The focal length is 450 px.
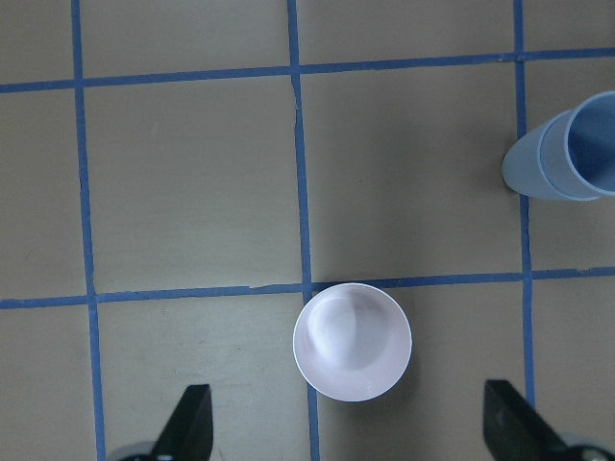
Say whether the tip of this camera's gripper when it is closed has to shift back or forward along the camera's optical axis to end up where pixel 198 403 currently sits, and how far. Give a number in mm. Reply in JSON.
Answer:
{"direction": "back", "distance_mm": 29}

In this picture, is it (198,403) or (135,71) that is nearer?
(198,403)

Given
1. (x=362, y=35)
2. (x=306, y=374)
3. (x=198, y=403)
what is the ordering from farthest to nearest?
(x=362, y=35) → (x=306, y=374) → (x=198, y=403)

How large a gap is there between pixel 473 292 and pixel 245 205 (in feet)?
0.882

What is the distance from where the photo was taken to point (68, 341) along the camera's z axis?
19.74 inches

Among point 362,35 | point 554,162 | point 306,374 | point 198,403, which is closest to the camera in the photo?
point 198,403

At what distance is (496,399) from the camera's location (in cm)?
13.4

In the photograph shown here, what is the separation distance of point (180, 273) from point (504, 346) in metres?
0.367

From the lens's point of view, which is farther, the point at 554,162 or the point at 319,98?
the point at 319,98

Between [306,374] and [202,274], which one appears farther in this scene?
[202,274]

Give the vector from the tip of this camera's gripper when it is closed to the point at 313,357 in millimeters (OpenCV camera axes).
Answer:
(-8, 79, 324)

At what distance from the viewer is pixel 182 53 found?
491 millimetres

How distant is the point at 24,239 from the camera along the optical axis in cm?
50.0

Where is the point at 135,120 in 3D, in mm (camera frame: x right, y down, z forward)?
(-193, -124, 494)

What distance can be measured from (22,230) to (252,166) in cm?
26.9

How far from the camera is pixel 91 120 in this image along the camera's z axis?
0.495 meters

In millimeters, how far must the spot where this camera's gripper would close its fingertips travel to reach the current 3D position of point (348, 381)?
333

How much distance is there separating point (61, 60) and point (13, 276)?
0.811 ft

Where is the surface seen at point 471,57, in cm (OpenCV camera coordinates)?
(17.5, -19.1, 48.4)

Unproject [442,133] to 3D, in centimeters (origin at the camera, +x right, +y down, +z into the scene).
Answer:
(14.5, -10.9, 48.7)

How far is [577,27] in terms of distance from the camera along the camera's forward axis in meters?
0.481

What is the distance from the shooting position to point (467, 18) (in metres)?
0.483

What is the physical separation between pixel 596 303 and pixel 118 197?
540 mm

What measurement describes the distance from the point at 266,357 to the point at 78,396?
0.717 feet

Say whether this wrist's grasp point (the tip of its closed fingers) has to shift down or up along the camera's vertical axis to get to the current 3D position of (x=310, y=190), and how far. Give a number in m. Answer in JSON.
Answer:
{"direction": "up", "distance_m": 0.104}

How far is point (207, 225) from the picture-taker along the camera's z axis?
0.495 metres

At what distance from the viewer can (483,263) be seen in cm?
48.9
